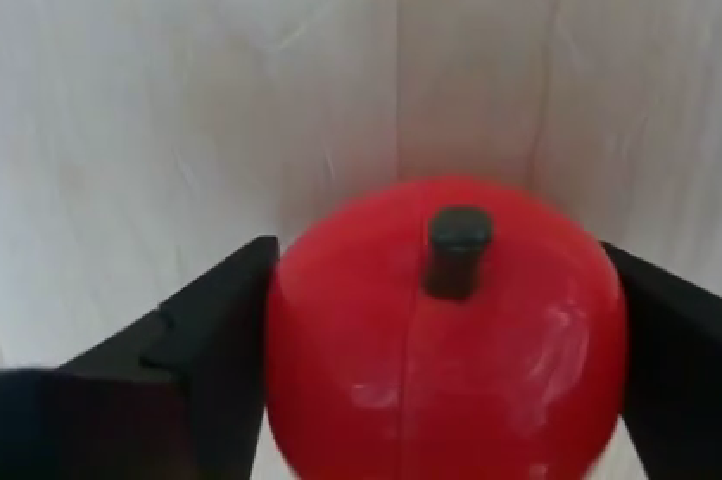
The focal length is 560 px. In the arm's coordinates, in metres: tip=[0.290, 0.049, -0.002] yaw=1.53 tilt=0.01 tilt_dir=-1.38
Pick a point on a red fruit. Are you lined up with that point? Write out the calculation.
Red fruit: pixel (446, 328)
Spot straight below the gripper: (446, 271)
Offset right in the image ≈ -0.002 m
Offset up in the image ≈ 0.011 m (measured parallel to the ground, though from here the point appears below the landing spot)
Image right, in the arm's axes = (cos(yaw), sin(yaw)) = (cos(1.53), sin(1.53)) = (0.041, 0.999)
Image up, in the arm's axes = (-sin(yaw), cos(yaw)) = (-0.999, 0.041)
Move = offset right × image right + offset up × image up = -0.002 × (0.041, 0.999) + 0.011 × (-0.999, 0.041) = (-0.011, -0.002) m
Target = tip + move = (0.290, 0.049) + (-0.011, -0.002) = (0.279, 0.047) m
Length of the move = √((-0.011)² + (-0.002)²) = 0.011 m
Lined up (within 0.02 m)? 0.011 < 0.02, so yes
